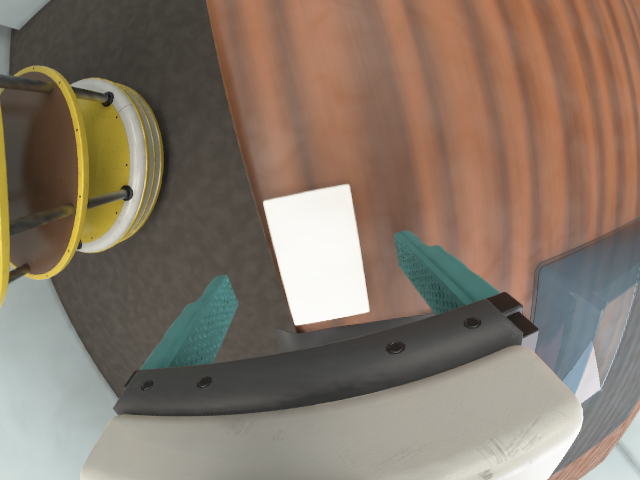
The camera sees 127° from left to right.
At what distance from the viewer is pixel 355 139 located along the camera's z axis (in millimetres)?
186

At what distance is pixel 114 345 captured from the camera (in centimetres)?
109.3

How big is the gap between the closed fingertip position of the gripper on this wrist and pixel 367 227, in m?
0.051

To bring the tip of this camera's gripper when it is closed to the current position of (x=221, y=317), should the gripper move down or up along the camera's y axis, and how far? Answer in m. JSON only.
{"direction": "down", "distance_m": 0.024}

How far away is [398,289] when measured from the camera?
0.217 meters

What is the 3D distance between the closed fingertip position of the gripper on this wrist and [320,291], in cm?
3.2

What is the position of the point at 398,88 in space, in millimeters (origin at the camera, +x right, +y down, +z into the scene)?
(54, -104, 176)

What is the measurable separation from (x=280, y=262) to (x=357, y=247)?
0.056 m

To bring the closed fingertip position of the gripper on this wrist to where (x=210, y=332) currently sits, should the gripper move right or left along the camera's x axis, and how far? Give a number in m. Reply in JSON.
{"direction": "left", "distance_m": 0.052}

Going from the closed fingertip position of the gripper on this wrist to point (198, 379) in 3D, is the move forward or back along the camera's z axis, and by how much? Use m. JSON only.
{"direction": "back", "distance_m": 0.117}

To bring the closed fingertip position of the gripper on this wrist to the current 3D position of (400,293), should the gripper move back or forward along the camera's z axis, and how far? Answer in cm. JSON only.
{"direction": "forward", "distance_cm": 3.4}

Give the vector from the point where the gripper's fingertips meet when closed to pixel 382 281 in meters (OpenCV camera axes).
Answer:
(0.052, 0.011, 0.030)

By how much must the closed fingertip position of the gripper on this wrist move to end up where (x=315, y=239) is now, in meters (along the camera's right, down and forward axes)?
(0.001, -0.020, 0.015)

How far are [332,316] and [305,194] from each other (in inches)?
3.74

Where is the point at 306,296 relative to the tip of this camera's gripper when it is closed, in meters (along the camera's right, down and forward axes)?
(-0.006, 0.022, 0.028)

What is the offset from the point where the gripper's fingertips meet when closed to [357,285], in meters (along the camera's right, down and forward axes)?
(0.032, 0.013, 0.026)

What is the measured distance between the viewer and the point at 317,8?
0.516 ft

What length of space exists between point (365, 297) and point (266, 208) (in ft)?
0.322

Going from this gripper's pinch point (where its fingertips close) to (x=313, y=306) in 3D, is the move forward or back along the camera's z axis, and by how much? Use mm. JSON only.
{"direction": "forward", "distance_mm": 30}

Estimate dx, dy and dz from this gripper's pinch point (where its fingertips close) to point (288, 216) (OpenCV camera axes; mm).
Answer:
(-17, -36, 10)
